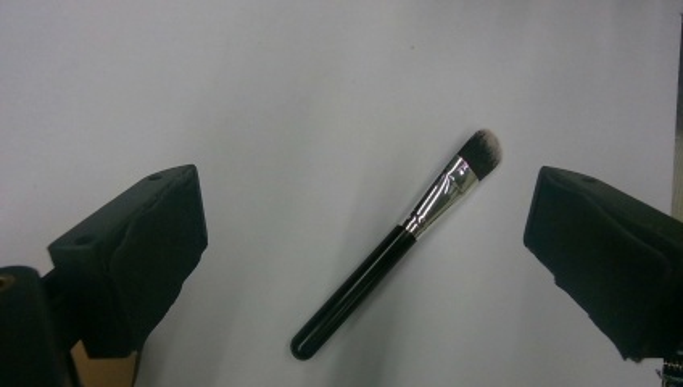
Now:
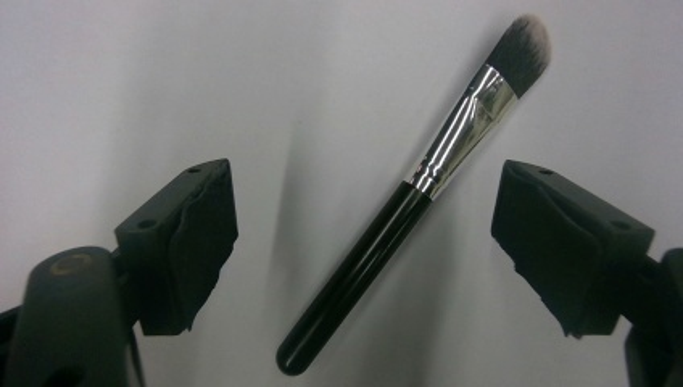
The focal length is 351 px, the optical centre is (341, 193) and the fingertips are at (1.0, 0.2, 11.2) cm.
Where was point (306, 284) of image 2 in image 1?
[311, 294]
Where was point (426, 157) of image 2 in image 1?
[414, 210]
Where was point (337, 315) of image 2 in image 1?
[339, 315]
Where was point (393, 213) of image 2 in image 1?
[387, 246]
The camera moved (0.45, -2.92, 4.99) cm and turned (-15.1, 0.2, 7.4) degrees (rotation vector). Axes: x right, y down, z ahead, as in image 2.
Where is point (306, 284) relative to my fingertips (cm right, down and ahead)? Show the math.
Match in image 1: (311, 294)
Lens distortion: small
Without the rotation = (311, 294) rotated by (15.1, -0.2, -7.4) degrees = (318, 202)
Disparity in y = 202 − 284 = -82 px
Pixels from centre = 202 − 193 = 9 px
Depth = (focal length × move down − pixels from centre × move ahead) / disparity = (351 × (-2.92) − 9 × 4.99) / (-82) = (-1024.92 − 44.91) / (-82) = -1069.83 / (-82) = 13.0 cm
Right of the camera = (x − centre x) × depth / focal length = (306 − 341) × 13.0 / 351 = -1.3 cm
Down from the camera = (y − centre y) × depth / focal length = (284 − 193) × 13.0 / 351 = 3.4 cm
From the fingertips = (right, down, depth) − fingertips = (-1.3, 3.4, 13.0) − (1.0, 0.2, 11.2) = (-2.3, 3.2, 1.8) cm
Between the fingers? no
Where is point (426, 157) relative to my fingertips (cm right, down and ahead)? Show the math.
Match in image 1: (414, 210)
Lens distortion: small
Without the rotation = (414, 210) rotated by (15.1, -0.2, -7.4) degrees = (410, 107)
Disparity in y = 107 − 157 = -50 px
Pixels from centre = 107 − 193 = -86 px
Depth = (focal length × move down − pixels from centre × move ahead) / disparity = (351 × (-2.92) − (-86) × 4.99) / (-50) = (-1024.92 − (-429.14)) / (-50) = -595.78 / (-50) = 11.9 cm
Right of the camera = (x − centre x) × depth / focal length = (426 − 341) × 11.9 / 351 = 2.9 cm
Down from the camera = (y − centre y) × depth / focal length = (157 − 193) × 11.9 / 351 = -1.2 cm
From the fingertips = (right, down, depth) − fingertips = (2.9, -1.2, 11.9) − (1.0, 0.2, 11.2) = (1.9, -1.4, 0.7) cm
Between the fingers? maybe
